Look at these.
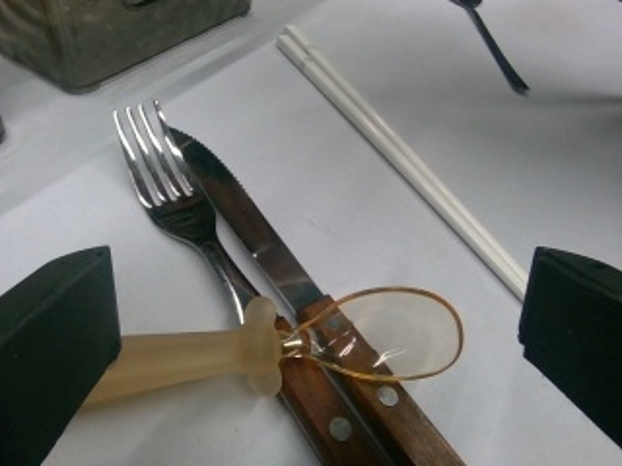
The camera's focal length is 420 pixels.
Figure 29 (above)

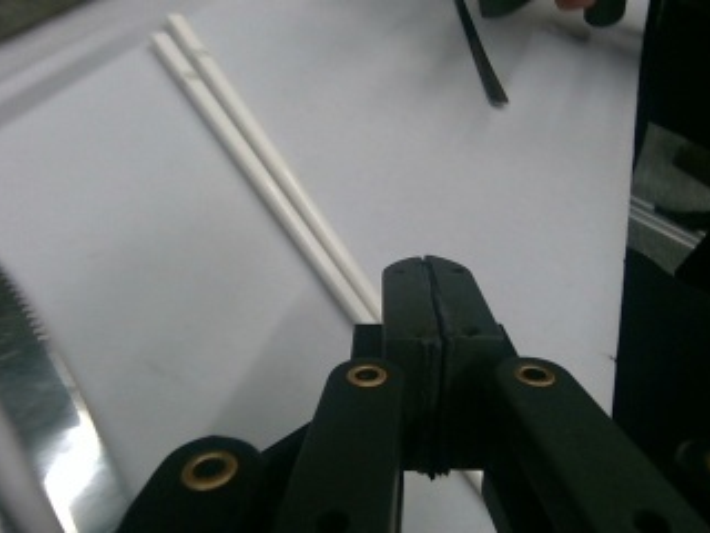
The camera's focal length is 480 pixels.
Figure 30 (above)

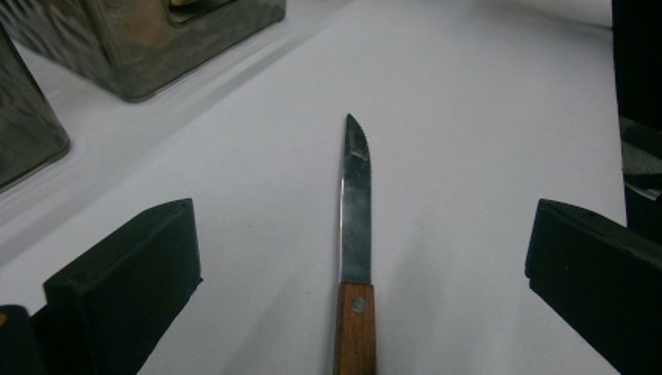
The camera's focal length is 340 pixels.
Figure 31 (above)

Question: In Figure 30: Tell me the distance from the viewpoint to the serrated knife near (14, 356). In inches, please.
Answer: The serrated knife near (14, 356) sits about 4.9 inches away.

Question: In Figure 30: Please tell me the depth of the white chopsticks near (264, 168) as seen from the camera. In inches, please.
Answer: Roughly 7.4 inches.

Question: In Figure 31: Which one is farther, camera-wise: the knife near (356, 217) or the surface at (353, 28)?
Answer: The more distant is the surface at (353, 28).

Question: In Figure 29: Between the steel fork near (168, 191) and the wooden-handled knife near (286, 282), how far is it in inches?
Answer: Close to 2.4 inches.

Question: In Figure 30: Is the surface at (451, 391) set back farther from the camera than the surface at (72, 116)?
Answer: No.

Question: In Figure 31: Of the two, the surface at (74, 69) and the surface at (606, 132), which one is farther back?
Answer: That's the surface at (606, 132).

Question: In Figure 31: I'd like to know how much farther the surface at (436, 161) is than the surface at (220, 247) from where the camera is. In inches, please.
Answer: The gap is 2.0 inches.

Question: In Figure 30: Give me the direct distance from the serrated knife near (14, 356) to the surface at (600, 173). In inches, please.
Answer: Roughly 9.5 inches.

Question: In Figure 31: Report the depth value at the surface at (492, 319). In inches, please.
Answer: Around 5.4 inches.

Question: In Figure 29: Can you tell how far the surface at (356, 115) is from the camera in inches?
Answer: It's 8.9 inches away.

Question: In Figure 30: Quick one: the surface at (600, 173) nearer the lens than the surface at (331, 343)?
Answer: No.

